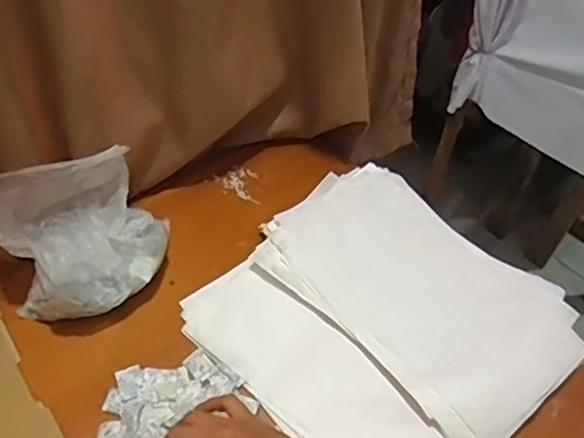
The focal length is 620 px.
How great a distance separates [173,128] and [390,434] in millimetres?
505

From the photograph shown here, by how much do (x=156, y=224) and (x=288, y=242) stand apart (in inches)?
7.30

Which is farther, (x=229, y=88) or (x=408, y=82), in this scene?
(x=408, y=82)

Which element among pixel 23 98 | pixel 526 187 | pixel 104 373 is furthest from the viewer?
pixel 526 187

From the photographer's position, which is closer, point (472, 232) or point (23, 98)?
point (23, 98)

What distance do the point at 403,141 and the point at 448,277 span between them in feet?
1.342

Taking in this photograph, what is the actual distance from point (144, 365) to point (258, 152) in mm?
421

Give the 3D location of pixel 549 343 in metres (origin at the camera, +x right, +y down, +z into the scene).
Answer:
(0.326, 0.157, 0.780)

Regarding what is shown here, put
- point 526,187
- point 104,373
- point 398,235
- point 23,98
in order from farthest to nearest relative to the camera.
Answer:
point 526,187, point 398,235, point 104,373, point 23,98

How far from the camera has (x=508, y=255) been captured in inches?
74.07

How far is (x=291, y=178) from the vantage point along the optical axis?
1.011 m

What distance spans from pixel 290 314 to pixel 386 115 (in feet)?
1.619

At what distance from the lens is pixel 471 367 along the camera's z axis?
77.1cm

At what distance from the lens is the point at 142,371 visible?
771mm

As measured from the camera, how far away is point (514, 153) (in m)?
1.840

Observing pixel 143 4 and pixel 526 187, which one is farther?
pixel 526 187

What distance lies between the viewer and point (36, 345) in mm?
798

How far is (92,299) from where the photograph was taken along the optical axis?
77.8cm

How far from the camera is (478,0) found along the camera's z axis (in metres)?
1.067

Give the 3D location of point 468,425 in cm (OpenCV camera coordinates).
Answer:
(20.6, 24.0, 72.4)

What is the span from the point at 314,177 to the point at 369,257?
0.187 m

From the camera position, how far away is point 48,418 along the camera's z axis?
73.6cm

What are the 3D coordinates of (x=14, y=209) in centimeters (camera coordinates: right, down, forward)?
(-33.8, -1.2, 76.5)
